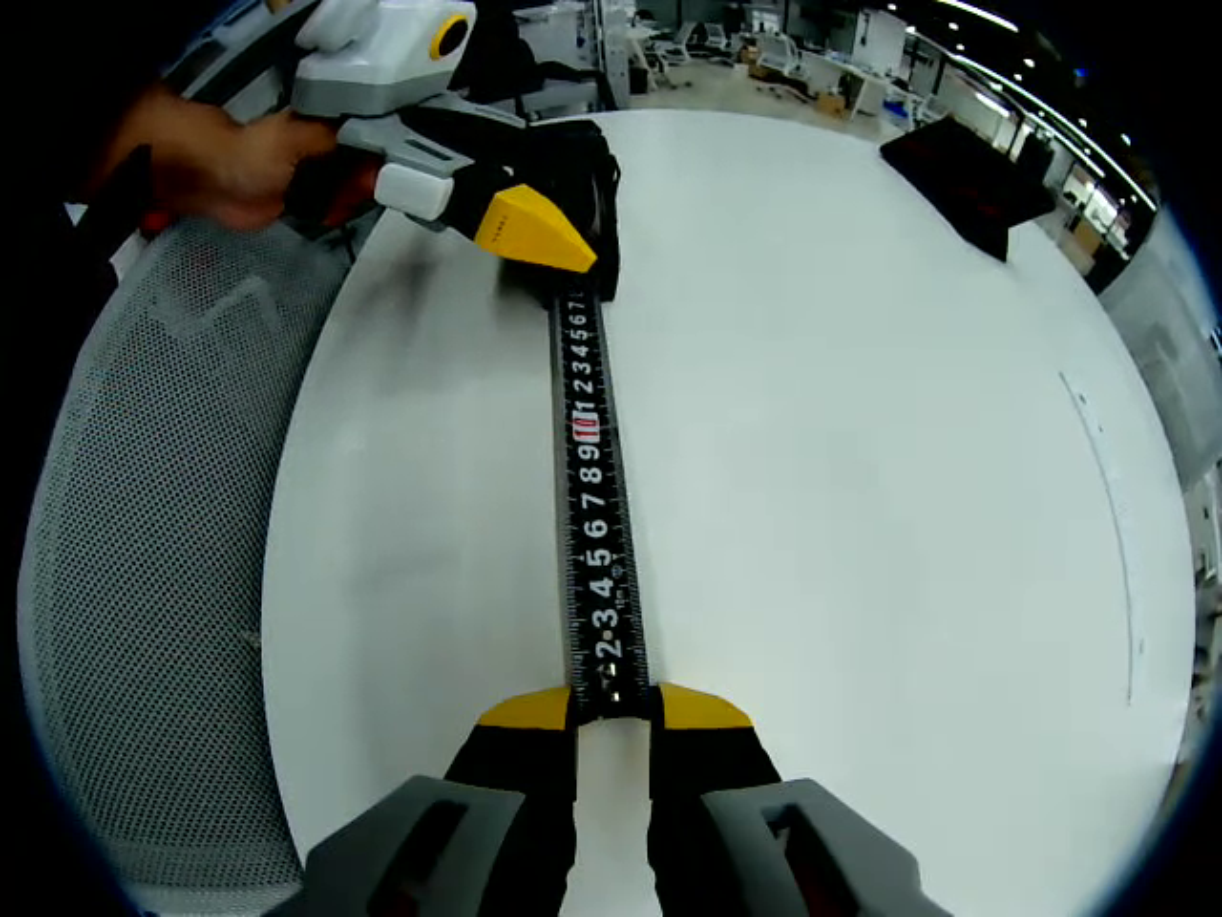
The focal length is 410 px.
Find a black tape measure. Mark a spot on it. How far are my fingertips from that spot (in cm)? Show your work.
Where the fingertips would meet: at (627, 671), depth ≈ 12.5 cm
Black tape measure: at (608, 667), depth ≈ 10.6 cm
Forward = object depth - fingertip depth = 10.6 - 12.5 = -1.9 cm
Right of the fingertips ≈ -0.6 cm
Down from the fingertips ≈ -1.1 cm
Straight-line distance = sqrt(forward^2 + right^2 + down^2) = sqrt((-1.9)^2 + (-0.6)^2 + (-1.1)^2) = 2.3 cm
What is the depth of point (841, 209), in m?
0.230
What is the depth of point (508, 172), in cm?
13.2
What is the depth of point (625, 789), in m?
0.110
